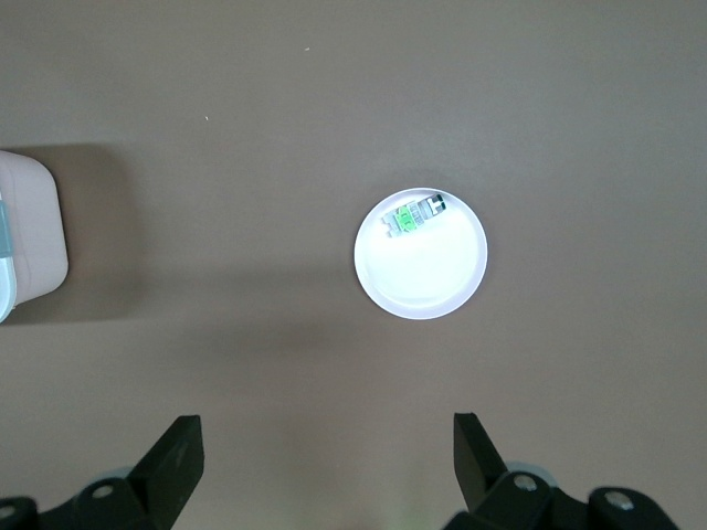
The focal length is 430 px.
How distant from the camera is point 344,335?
631mm

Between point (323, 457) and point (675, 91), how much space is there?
722 mm

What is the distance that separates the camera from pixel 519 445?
64.8cm

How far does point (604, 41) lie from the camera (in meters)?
0.56

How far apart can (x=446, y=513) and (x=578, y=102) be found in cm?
64.0

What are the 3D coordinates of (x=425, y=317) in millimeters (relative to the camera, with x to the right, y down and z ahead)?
(99, 72, 606)

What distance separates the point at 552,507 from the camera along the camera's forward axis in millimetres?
98

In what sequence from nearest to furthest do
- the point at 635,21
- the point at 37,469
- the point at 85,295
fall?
1. the point at 635,21
2. the point at 85,295
3. the point at 37,469

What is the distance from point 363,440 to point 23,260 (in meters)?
0.52

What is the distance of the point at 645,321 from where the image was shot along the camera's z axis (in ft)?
2.01

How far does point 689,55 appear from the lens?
0.56m

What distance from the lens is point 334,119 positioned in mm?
587

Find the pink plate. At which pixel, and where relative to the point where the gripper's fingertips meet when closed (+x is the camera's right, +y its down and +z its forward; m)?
(425, 285), offset (0.111, -0.033, 0.449)

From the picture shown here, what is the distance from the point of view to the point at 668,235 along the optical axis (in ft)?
1.95

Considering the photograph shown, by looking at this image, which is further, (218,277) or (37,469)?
(37,469)

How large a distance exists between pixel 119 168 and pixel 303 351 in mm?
373

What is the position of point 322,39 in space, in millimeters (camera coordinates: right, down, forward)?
(-46, -307, 572)
